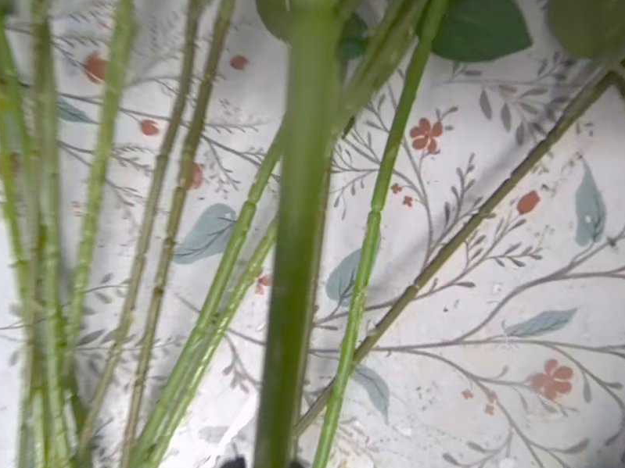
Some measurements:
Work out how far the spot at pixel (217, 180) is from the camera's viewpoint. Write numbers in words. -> twenty-one centimetres
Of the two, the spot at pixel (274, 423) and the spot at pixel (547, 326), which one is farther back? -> the spot at pixel (547, 326)
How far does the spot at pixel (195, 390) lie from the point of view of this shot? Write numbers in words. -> twenty-two centimetres
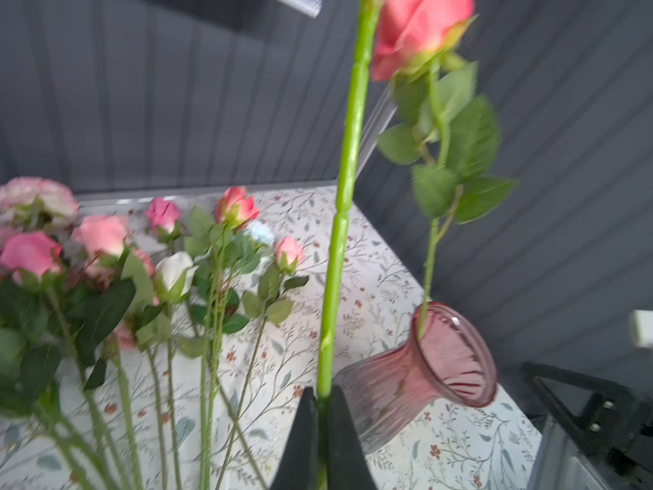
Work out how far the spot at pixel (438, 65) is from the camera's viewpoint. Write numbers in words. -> twenty-one centimetres
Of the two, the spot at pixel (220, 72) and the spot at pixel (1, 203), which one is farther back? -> the spot at pixel (220, 72)
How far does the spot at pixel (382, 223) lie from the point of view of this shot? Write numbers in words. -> eighty-two centimetres
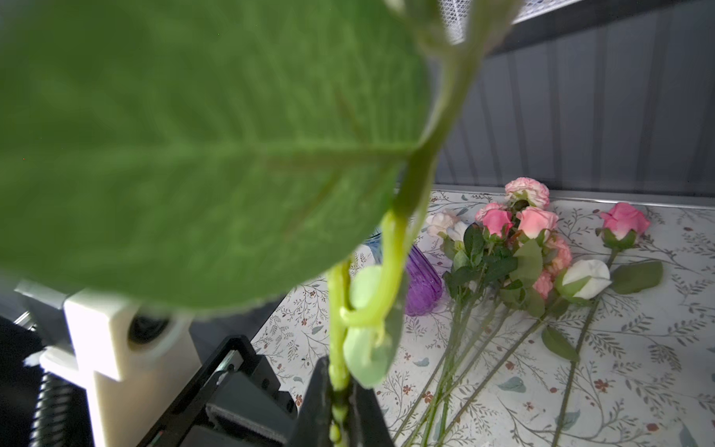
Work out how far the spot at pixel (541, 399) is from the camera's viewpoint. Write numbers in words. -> thirty-seven centimetres
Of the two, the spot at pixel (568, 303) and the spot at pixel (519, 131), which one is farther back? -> the spot at pixel (519, 131)
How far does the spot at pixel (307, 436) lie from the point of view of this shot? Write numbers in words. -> six centimetres
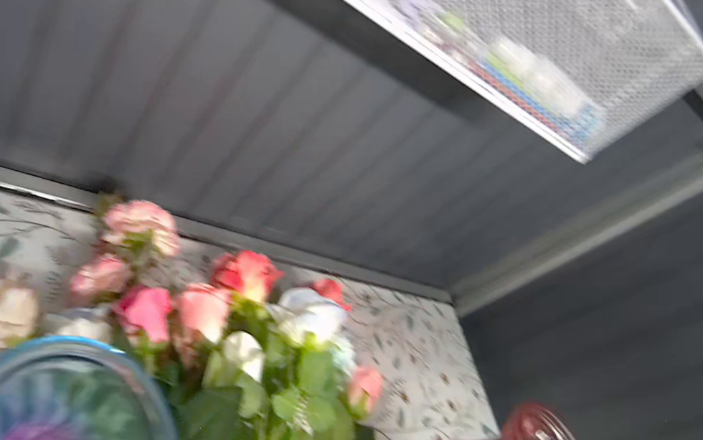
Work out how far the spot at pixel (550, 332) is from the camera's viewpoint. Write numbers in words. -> ninety centimetres
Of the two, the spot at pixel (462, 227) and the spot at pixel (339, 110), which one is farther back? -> the spot at pixel (462, 227)
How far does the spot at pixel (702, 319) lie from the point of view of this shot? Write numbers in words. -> seventy-eight centimetres
